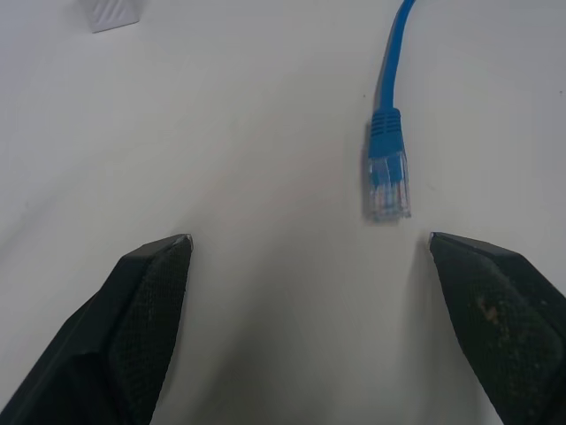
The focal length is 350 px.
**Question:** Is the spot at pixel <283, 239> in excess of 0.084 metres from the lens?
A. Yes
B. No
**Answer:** A. Yes

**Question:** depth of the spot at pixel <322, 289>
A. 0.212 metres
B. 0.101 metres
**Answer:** B. 0.101 metres

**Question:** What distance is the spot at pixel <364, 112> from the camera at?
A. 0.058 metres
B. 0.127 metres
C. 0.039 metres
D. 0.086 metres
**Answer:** B. 0.127 metres

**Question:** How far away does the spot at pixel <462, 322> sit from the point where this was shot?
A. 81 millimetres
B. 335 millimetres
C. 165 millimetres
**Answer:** A. 81 millimetres

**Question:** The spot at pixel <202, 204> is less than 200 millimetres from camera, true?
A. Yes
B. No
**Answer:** A. Yes

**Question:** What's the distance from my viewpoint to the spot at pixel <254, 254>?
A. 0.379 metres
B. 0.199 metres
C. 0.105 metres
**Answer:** C. 0.105 metres

